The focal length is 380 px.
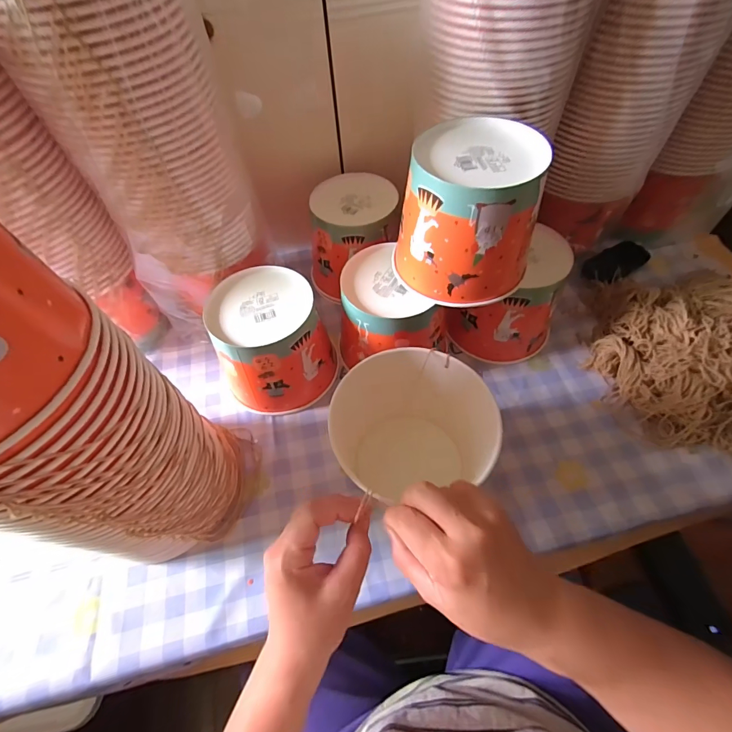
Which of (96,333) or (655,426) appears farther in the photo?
(655,426)

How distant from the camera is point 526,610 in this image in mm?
231

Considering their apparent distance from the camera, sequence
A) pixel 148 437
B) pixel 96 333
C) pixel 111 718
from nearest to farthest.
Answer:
pixel 96 333 → pixel 148 437 → pixel 111 718

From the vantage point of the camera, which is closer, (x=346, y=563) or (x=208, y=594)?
(x=346, y=563)

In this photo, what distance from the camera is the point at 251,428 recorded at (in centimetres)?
51.2

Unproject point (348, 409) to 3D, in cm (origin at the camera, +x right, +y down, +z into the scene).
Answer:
(-1.8, 4.3, 37.8)

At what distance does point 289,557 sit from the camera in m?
0.262

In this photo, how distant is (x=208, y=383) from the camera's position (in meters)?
0.558

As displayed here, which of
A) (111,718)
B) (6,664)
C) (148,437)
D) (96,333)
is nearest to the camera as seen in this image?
(96,333)

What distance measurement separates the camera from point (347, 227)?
1.730ft

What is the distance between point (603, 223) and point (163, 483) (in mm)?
653

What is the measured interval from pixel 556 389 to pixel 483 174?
30.9 centimetres

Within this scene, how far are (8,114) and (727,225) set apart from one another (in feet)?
4.815

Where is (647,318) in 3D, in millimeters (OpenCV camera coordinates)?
(376, -63, 503)

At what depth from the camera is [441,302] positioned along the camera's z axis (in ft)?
1.429

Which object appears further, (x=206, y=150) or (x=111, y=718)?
(x=111, y=718)

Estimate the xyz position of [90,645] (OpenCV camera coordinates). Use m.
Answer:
(-0.281, 0.284, 0.384)

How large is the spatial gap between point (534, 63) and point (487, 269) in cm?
20.2

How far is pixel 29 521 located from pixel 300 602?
0.186m

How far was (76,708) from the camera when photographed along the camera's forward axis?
0.627 meters

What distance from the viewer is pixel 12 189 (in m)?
0.368

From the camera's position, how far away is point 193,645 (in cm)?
38.0

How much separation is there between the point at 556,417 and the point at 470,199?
0.312m
